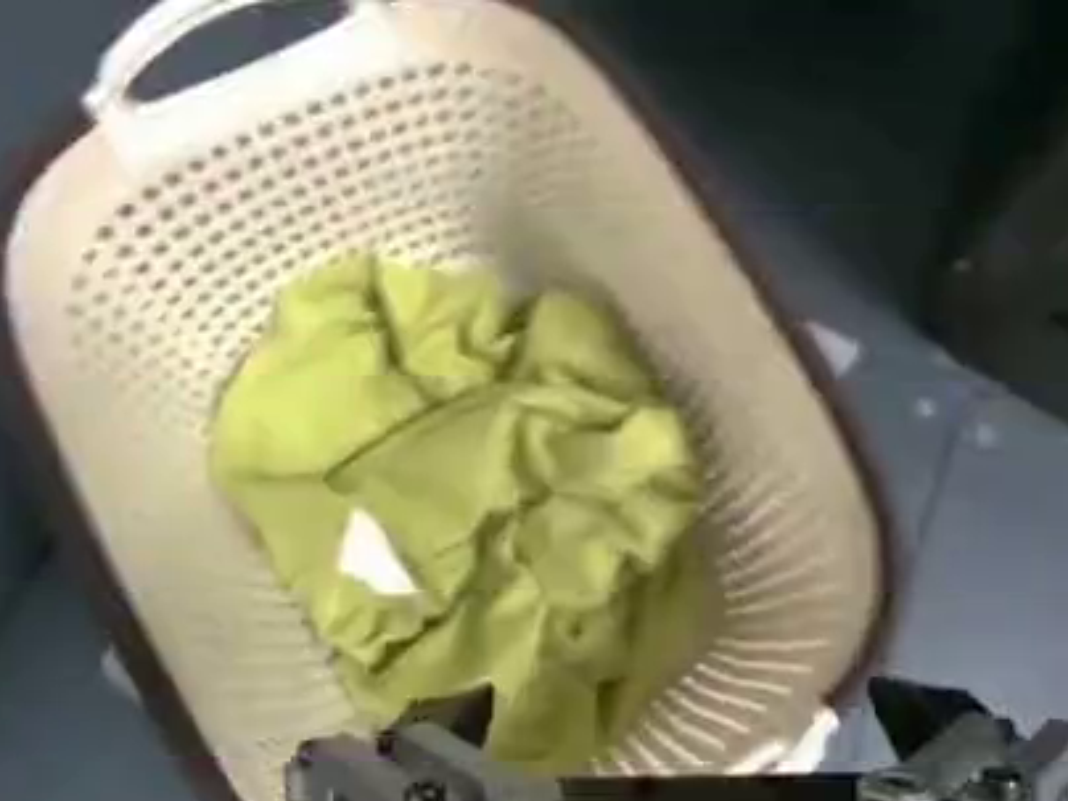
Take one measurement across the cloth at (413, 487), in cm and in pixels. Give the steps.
Real size: about 30.3 cm
Edges: (210, 426), (693, 573)
Size in the image = sqrt((693 - 210)^2 + (573 - 426)^2) = 505 px
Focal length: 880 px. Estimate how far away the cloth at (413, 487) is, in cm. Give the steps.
Depth = focal length * real size / size in the image = 880 * 30.3 / 505 = 52.8 cm
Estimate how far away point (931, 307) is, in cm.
62.6
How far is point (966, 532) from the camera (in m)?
0.603
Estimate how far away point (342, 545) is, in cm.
49.8
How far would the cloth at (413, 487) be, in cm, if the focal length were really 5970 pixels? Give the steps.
Depth = focal length * real size / size in the image = 5970 * 30.3 / 505 = 358.2 cm
